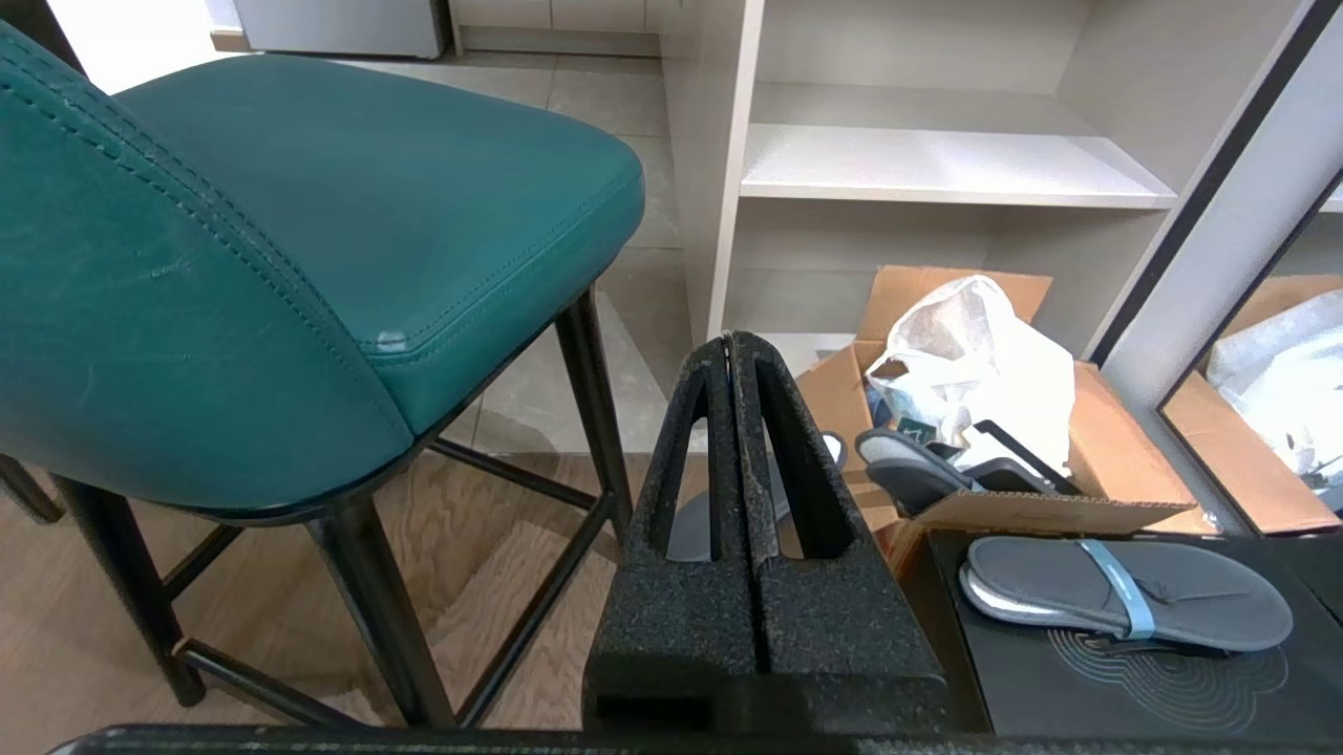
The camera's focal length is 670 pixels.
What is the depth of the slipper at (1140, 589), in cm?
59.3
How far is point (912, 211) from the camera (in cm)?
122.1
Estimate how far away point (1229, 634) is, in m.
0.585
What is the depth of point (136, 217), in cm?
20.5
